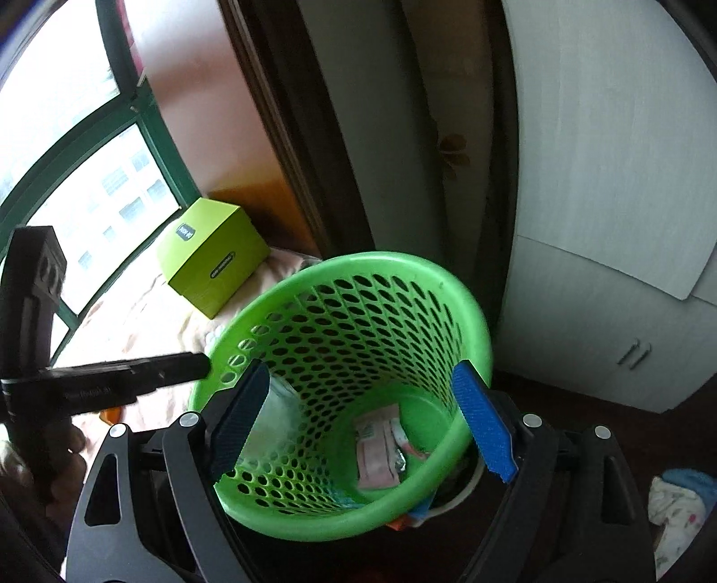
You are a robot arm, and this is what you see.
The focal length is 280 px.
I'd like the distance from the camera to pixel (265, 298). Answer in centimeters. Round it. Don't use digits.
thirty-one centimetres
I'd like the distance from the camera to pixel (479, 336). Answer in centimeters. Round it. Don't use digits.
sixteen centimetres
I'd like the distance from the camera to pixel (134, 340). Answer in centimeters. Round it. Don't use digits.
thirty-seven centimetres
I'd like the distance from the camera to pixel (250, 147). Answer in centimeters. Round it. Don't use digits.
twenty-seven centimetres
